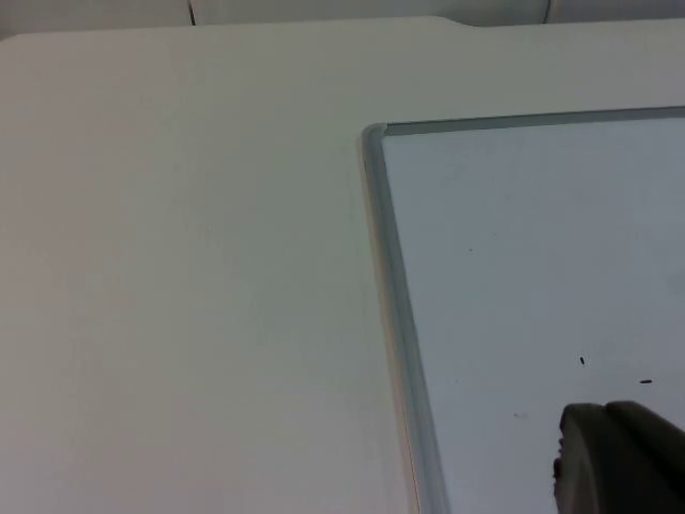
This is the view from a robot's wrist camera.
Please tell me the depth of the spot at (424, 361) as seen from the camera.
1) 22.9 centimeters
2) 44.0 centimeters
2)

What's the camera's distance to the spot at (401, 125)?
1) 60.5 centimeters
2) 97.4 centimeters
1)

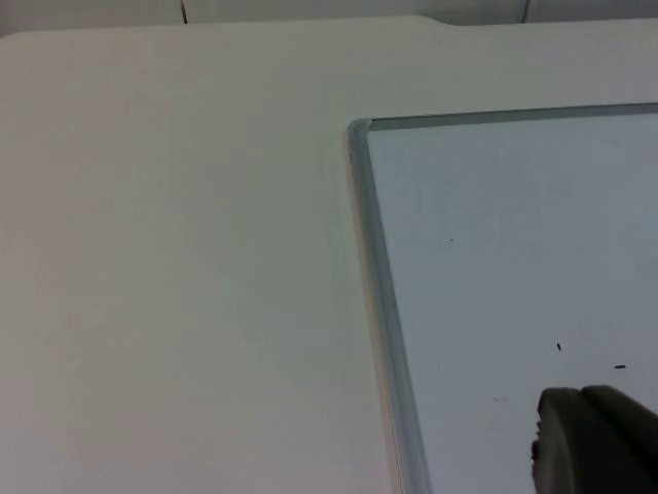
Please tell me the depth of the spot at (166, 460) as seen from the camera.
1) 38.4 centimeters
2) 26.9 centimeters
3) 13.2 centimeters
4) 18.8 centimeters
1)

What's the camera's distance to the spot at (239, 444)?
1) 17.8 centimeters
2) 58.0 centimeters
3) 39.1 centimeters
4) 26.4 centimeters
3)

